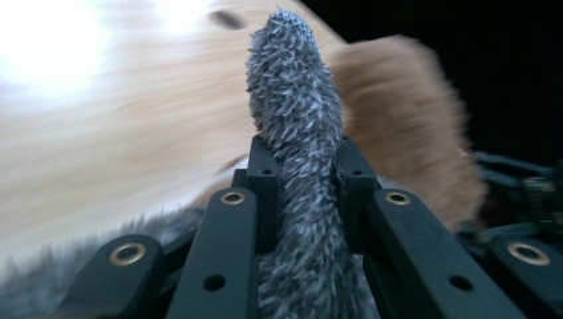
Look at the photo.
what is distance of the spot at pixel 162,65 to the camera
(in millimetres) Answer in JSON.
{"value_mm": 312}
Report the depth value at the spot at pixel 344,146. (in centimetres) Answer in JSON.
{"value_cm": 10.2}
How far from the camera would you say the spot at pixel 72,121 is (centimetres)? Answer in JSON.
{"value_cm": 22.5}
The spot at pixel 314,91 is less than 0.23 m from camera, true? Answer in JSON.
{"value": true}
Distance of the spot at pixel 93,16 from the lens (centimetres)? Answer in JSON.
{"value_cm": 31.3}
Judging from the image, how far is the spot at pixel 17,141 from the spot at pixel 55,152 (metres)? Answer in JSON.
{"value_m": 0.023}
